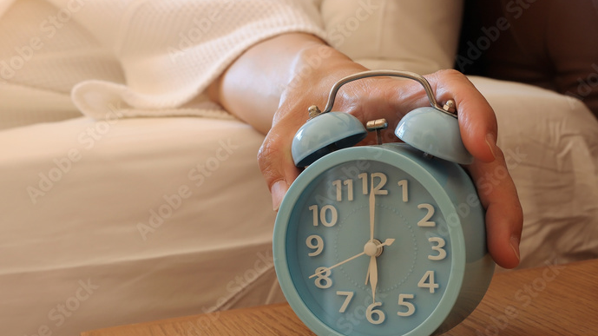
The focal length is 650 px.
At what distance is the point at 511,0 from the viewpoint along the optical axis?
1.10m

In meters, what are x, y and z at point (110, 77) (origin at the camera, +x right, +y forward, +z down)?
(-0.30, 1.04, -0.15)

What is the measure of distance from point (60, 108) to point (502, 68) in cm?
75

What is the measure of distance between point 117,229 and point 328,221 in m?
0.32

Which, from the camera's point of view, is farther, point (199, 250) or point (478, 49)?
point (478, 49)

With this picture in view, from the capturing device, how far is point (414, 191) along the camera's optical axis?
19.3 inches

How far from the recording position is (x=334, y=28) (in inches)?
39.4

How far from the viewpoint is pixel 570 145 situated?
2.91 feet

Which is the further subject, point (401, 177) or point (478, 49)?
point (478, 49)

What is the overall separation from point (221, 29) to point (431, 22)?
1.11ft

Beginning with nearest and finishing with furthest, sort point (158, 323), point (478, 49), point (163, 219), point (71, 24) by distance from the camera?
1. point (158, 323)
2. point (163, 219)
3. point (71, 24)
4. point (478, 49)

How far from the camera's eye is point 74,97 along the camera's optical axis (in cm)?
86

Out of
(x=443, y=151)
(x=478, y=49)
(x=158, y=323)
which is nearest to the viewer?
(x=443, y=151)

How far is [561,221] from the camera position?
0.87 metres

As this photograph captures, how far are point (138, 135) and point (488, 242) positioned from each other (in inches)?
18.0

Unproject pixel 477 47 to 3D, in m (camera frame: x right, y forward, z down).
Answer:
(0.32, 1.19, -0.22)

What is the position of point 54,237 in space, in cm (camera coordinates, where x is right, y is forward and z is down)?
(-27, 72, 8)

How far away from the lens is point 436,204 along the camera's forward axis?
0.48m

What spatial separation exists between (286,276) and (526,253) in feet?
1.40

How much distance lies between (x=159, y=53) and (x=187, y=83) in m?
0.08

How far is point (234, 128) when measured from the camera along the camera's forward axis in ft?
2.69

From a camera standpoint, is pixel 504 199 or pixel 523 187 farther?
pixel 523 187

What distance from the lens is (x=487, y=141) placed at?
1.51ft
